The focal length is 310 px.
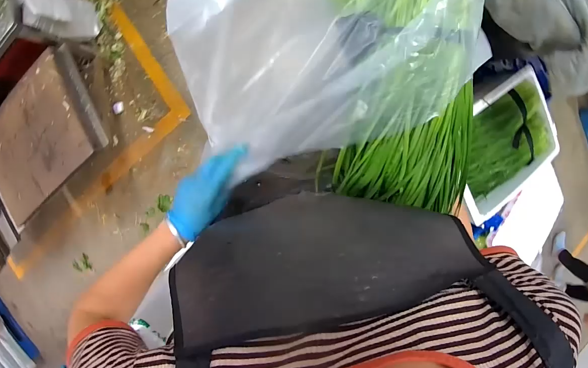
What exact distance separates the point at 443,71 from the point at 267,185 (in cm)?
33.1

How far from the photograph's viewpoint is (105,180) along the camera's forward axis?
4.639ft

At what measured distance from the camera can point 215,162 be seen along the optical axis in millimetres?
441

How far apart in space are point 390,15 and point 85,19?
137.6cm

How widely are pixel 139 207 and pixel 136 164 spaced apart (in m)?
0.222

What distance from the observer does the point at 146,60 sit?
132.7 centimetres

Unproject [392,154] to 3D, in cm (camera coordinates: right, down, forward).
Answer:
(11.8, -3.4, 35.8)

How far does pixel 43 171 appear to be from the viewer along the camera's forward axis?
2.778ft

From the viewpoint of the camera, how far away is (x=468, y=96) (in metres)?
0.346

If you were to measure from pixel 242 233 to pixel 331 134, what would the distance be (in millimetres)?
156

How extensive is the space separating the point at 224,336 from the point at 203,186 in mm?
271

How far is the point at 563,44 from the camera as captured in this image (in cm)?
51.4

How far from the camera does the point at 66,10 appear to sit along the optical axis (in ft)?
2.908

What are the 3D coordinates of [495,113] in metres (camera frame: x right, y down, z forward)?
(0.829, -0.262, 1.050)

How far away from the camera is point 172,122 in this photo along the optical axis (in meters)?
1.385

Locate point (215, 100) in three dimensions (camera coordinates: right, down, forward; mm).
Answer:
(-113, -117, 420)

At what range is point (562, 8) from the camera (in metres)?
0.450
